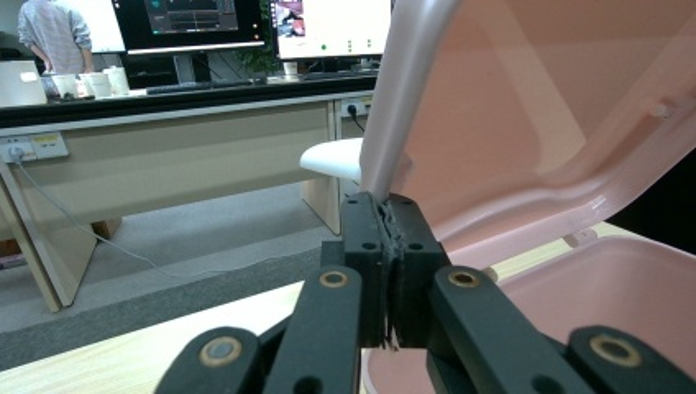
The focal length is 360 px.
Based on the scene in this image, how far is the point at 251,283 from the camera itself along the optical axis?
58.34 inches

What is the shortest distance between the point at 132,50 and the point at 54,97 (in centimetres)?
45.7

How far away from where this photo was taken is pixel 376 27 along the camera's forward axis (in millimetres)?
1779

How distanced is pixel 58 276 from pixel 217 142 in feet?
2.551

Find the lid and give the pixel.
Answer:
(394, 123)

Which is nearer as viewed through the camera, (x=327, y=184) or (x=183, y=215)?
(x=327, y=184)

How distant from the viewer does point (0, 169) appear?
44.47 inches

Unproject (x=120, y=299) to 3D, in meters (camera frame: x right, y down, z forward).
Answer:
(-0.903, 0.407, 1.406)

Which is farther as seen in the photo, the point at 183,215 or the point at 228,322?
the point at 183,215

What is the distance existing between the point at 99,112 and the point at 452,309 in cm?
97.2

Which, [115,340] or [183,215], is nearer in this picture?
[115,340]

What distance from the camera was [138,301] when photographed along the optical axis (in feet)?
4.578

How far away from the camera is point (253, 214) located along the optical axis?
2089 millimetres

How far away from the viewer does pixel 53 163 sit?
3.935 ft

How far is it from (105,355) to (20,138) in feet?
3.851

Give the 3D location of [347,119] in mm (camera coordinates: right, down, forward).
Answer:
(-3, -350, 1594)

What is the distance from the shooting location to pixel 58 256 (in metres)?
1.353

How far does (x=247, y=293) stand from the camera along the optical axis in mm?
1425
